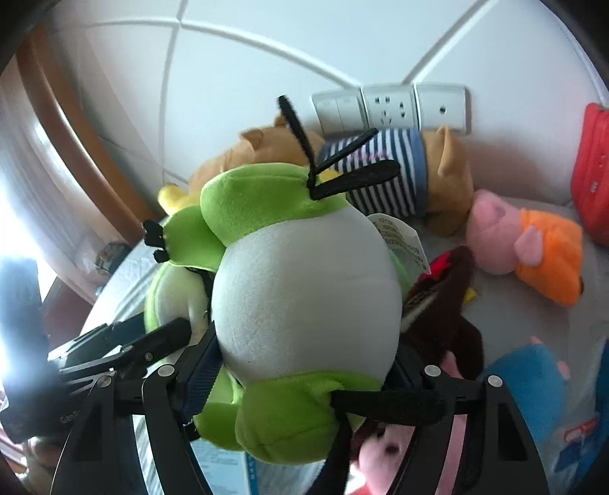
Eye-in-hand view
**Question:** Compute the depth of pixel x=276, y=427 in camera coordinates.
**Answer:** about 2.6 in

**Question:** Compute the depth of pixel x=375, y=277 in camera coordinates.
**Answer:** about 3.1 in

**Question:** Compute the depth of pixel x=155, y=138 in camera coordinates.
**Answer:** about 18.5 in

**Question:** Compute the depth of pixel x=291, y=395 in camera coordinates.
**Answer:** about 2.8 in

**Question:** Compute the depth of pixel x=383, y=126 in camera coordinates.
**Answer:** about 12.7 in

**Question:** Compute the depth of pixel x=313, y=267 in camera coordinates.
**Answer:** about 3.0 in

